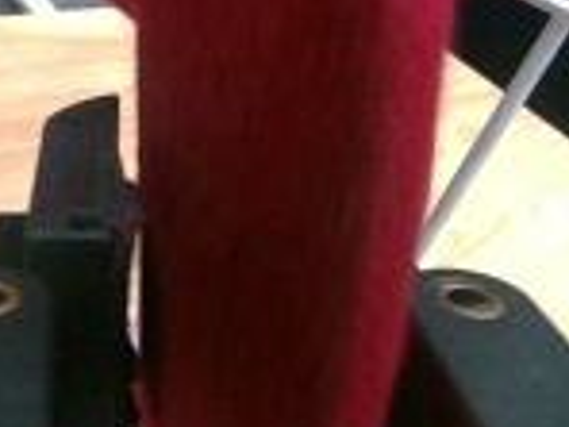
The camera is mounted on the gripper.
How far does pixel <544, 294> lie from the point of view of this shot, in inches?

18.9 inches

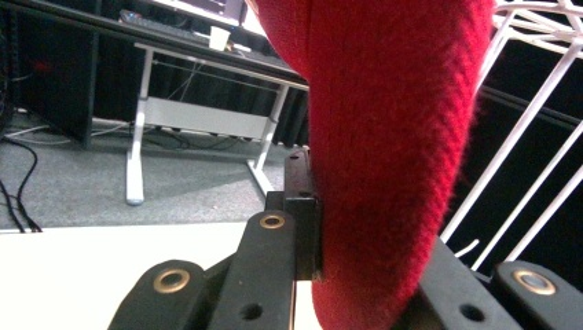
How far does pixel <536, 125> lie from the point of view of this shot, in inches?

41.3 inches

